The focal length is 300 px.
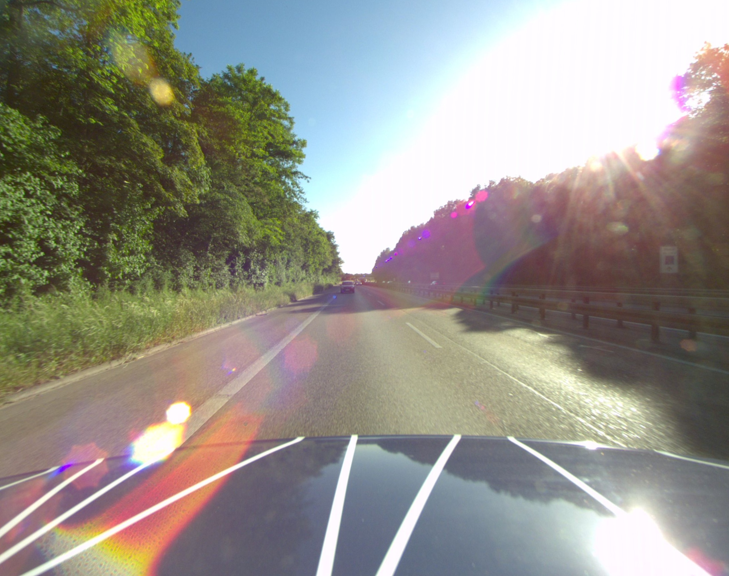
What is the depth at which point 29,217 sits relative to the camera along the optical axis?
7519 millimetres

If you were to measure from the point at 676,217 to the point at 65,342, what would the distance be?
34587 mm

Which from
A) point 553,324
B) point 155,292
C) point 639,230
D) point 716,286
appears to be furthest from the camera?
point 639,230

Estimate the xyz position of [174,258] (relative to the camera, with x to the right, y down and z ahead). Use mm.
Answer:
(-10940, -1719, 17073)

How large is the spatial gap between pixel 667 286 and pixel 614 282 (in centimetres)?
670

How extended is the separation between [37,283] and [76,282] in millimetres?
1090

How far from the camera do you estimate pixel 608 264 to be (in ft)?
95.0

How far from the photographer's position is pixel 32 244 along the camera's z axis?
7.84 meters

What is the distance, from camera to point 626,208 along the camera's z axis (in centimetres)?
2476

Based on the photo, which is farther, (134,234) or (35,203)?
(134,234)

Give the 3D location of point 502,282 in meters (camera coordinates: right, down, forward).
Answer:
(21.57, -0.84, 48.77)

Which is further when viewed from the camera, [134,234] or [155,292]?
[155,292]

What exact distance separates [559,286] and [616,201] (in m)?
9.35

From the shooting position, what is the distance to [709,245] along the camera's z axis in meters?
22.2

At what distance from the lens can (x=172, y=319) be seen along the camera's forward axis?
8669 mm

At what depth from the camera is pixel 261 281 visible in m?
25.8

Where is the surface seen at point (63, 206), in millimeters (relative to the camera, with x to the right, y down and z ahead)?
(-9216, -2487, 8959)

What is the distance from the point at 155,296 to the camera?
1280 centimetres

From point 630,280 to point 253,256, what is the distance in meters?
31.1

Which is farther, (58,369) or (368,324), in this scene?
(368,324)

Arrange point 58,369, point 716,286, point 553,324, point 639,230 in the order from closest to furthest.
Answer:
point 58,369, point 553,324, point 716,286, point 639,230

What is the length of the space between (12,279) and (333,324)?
29.2ft

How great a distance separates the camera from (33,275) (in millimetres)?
7893
